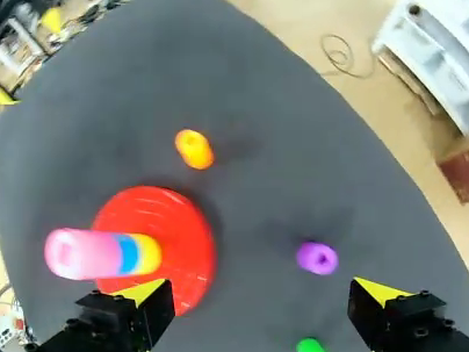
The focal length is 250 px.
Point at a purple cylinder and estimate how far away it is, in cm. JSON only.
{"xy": [315, 257], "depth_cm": 24.9}
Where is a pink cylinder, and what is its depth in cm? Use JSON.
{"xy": [78, 253], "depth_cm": 12.8}
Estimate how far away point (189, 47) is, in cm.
34.4
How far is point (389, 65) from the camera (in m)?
1.23
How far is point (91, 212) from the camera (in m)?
0.29
